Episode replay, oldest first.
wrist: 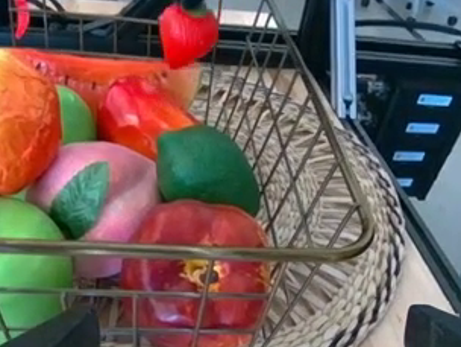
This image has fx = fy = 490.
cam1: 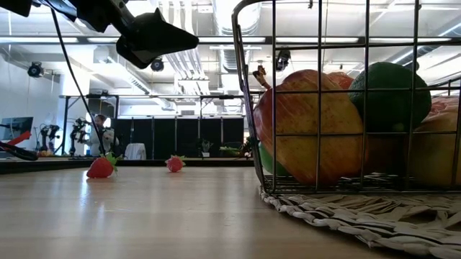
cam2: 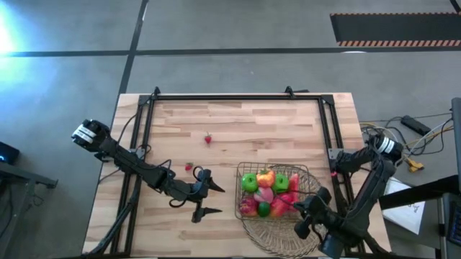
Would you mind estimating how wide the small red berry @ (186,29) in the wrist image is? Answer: 38 millimeters.
